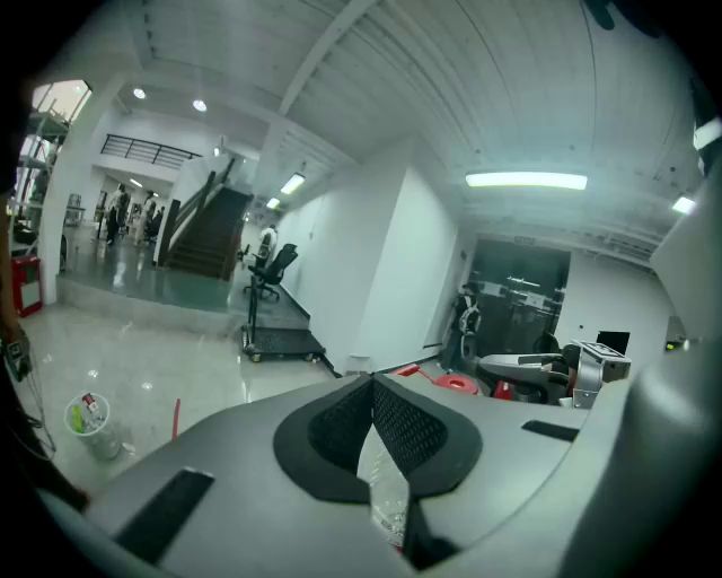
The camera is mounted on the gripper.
Question: Not the pixel distance, the real one: how far is point (459, 279) from point (345, 160)? Roughly is fine.
Answer: ~10 ft.

Question: Find the distance between point (260, 385) and point (256, 338). Roughly is fine.
Answer: ~2 ft.

Question: point (345, 160) further than 4.5 ft from cam
Yes or no?
Answer: Yes.

Question: What's the z-distance of point (474, 352) from the camera? Roughly is fine.
Answer: ~8 ft.

Question: Are the camera and point (436, 323) separated by more than 13 ft? Yes or no?
Answer: No.

Question: i need the depth for point (317, 210)
Roughly is fine.
Answer: ~10 ft.

Question: How far is point (260, 385) from where the picture was taken? Roughly is fine.
Answer: ~4 ft.

